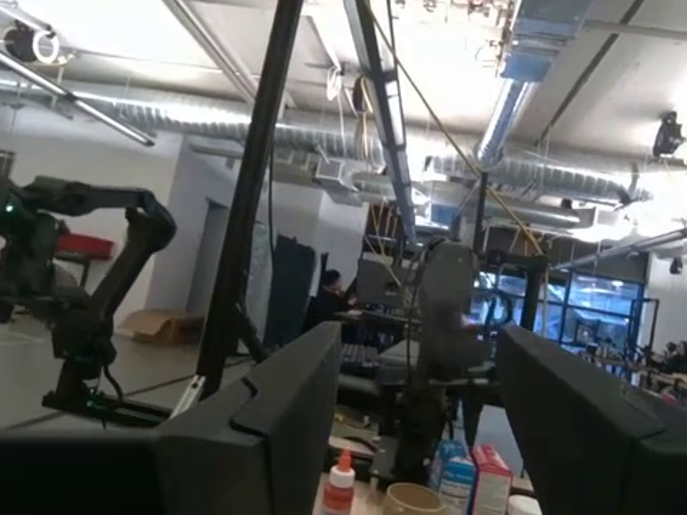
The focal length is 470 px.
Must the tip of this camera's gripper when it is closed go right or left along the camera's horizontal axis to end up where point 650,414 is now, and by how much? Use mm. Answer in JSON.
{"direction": "right", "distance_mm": 22}

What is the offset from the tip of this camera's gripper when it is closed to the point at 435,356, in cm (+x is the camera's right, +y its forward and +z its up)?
(9.4, 45.4, -10.3)

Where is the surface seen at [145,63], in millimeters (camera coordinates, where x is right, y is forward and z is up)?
(-1658, 4067, 1636)

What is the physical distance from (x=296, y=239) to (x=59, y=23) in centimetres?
273.8

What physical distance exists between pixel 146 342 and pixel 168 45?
8.930ft

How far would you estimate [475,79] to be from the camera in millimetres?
3033

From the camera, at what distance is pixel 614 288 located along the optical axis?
4.635m

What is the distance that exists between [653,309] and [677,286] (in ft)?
1.183

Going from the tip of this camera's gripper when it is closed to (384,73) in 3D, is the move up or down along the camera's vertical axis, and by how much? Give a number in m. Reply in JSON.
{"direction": "up", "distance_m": 0.964}

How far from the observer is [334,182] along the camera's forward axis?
518.4 cm

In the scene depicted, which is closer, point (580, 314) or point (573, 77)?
point (573, 77)

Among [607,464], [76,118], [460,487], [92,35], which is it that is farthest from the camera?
[76,118]

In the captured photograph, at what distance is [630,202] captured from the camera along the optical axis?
3.778 m

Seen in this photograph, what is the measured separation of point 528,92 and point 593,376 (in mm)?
3049

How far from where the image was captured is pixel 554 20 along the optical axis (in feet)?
6.544

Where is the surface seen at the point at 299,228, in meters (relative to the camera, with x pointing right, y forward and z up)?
(-0.469, 5.232, 0.325)

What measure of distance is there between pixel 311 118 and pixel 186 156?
1707 mm

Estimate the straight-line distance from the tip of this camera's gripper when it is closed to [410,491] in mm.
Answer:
429

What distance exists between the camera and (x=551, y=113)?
3.426 m

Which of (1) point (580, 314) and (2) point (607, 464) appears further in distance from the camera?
(1) point (580, 314)

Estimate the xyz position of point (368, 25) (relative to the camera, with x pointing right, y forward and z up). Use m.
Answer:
(0.115, 2.048, 1.027)

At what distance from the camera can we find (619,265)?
184.79 inches

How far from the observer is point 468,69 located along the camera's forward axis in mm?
2947

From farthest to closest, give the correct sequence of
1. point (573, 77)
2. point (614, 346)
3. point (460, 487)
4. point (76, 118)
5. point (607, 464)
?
point (76, 118) > point (614, 346) > point (573, 77) > point (460, 487) > point (607, 464)

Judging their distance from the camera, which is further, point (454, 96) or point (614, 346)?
point (614, 346)

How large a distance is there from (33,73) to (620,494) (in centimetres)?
510.4

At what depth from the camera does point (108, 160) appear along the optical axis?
4984 millimetres
